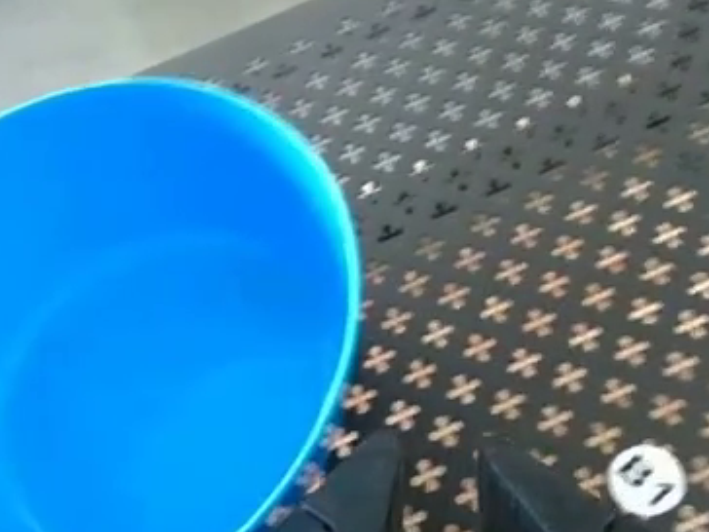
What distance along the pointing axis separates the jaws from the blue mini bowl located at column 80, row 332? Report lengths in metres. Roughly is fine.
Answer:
0.06 m forward.
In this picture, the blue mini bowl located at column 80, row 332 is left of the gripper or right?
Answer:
Going by the photo, left.
